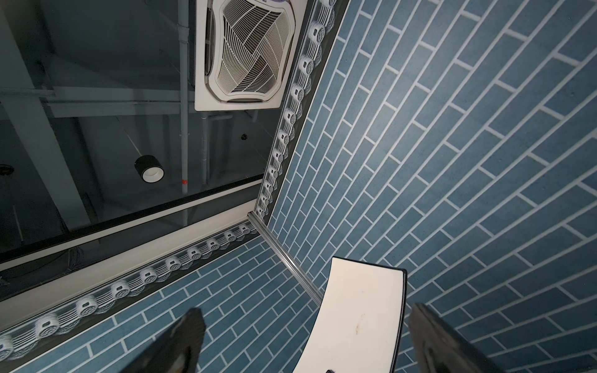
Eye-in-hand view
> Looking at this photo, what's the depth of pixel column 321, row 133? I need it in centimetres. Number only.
68.1
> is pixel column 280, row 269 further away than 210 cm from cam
nope
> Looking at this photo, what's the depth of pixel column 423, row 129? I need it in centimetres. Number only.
50.0
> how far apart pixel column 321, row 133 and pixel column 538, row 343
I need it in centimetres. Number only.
71.1
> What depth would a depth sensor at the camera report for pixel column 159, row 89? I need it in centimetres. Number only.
180.6
